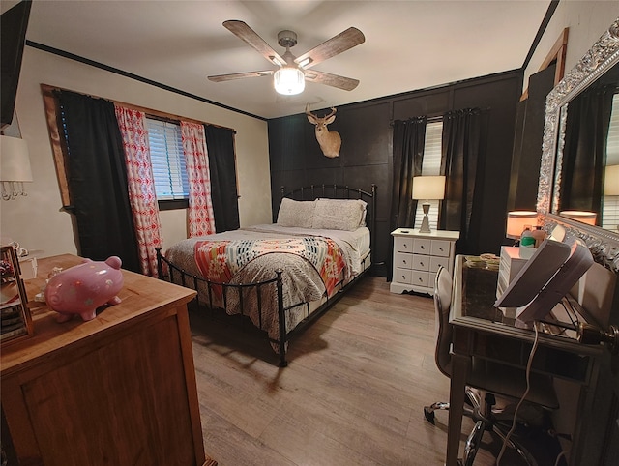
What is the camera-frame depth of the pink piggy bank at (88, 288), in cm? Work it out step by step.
Edges: (45, 287), (122, 287)
Real span across the line of sight ≈ 23.9 cm
Span in the image = 122 - 45 = 77 px
Focal length ≈ 260 px
Depth = focal length × real span / span in the image = 260 × 23.9 / 77 = 80.7 cm
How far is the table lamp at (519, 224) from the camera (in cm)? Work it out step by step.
Edges: (506, 224), (537, 224)
Real span across the line of sight ≈ 21.2 cm
Span in the image = 537 - 506 = 31 px
Depth = focal length × real span / span in the image = 260 × 21.2 / 31 = 177.8 cm
